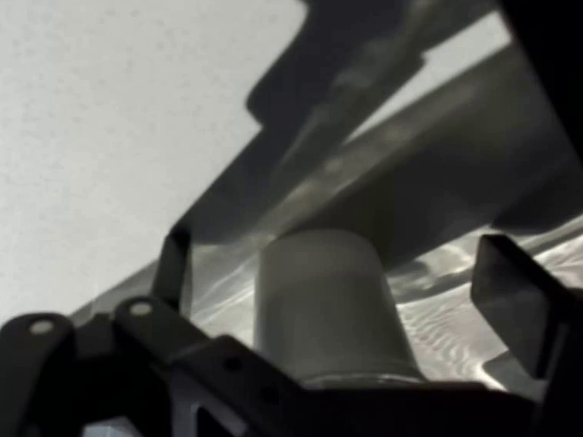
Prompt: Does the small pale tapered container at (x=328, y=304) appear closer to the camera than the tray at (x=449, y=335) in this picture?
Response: Yes

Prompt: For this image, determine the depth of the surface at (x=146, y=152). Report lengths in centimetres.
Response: 13 cm

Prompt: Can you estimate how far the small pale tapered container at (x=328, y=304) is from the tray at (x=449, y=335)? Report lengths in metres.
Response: 0.09 m

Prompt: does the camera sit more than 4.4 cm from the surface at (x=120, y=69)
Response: Yes

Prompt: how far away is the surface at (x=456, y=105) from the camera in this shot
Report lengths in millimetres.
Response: 127 mm

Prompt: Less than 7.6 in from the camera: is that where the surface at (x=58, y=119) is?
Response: Yes

